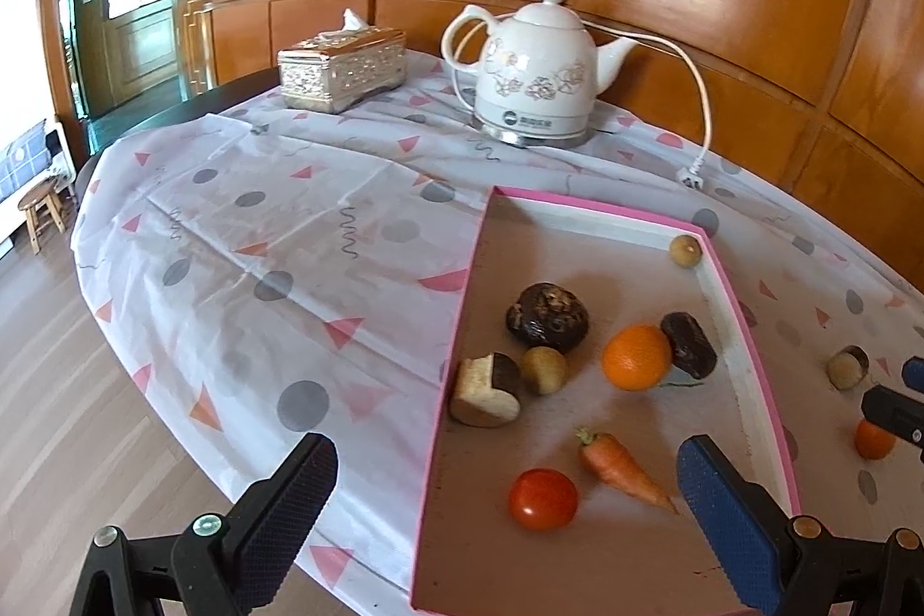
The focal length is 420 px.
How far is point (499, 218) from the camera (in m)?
0.334
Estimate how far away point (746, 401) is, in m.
0.230
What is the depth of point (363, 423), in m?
0.202
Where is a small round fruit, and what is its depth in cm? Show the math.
Location: (544, 370)
Opposite edges: (538, 347), (550, 393)
Apparent span = sqrt((550 - 538)^2 + (393 - 347)^2) = 48 px
Physical span ≈ 2.5 cm
Distance = focal length * physical span / apparent span = 420 * 2.5 / 48 = 21.9 cm
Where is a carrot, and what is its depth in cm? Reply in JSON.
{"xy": [605, 456], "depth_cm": 18.3}
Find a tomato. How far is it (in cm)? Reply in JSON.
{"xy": [541, 495], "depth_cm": 16.5}
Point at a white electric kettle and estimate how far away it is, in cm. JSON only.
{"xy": [541, 70], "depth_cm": 39.6}
